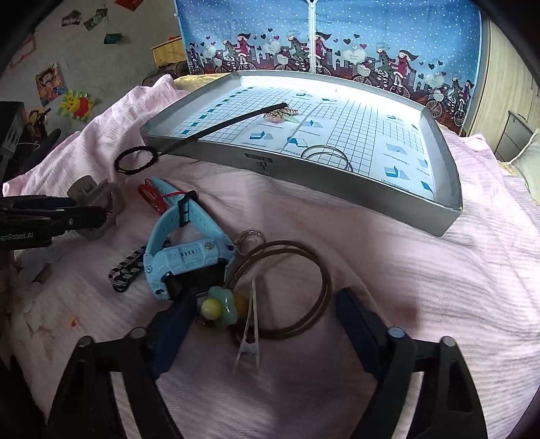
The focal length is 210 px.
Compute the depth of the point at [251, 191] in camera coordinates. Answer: 15.6 cm
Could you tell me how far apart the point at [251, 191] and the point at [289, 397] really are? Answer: 13.9 cm
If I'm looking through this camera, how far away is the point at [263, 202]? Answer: 14.9 cm
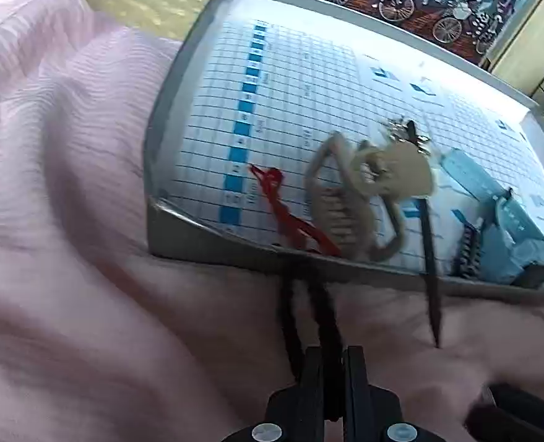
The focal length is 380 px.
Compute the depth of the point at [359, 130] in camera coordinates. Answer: 24.7 cm
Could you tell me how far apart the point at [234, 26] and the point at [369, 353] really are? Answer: 26.5 cm
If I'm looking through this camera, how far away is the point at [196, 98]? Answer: 22.0 cm
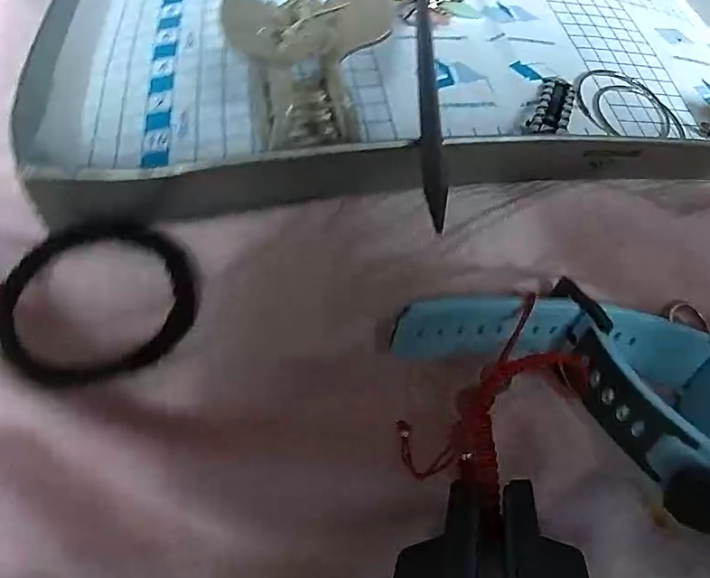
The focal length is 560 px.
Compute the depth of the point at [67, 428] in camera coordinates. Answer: 12.0 cm
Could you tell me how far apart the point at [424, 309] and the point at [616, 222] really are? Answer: 8.2 cm
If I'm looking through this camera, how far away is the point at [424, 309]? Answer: 13.7 cm
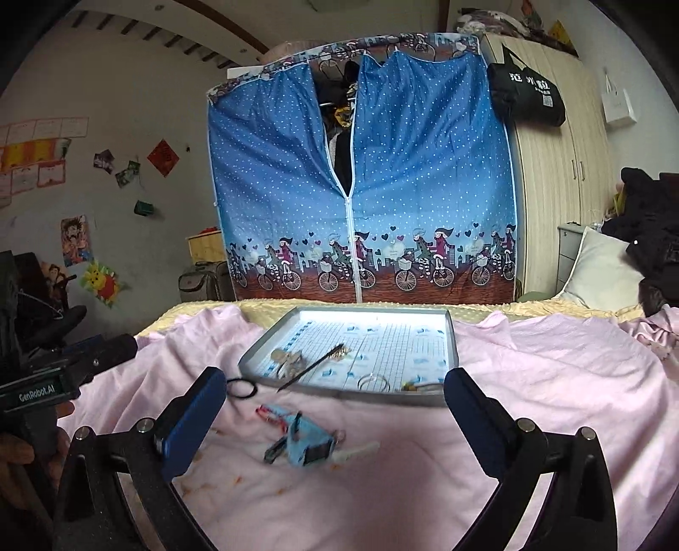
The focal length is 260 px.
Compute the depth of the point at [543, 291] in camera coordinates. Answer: 102.7 cm
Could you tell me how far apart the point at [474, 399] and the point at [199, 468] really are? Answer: 27.8 cm
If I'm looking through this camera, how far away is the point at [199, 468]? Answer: 20.7 cm
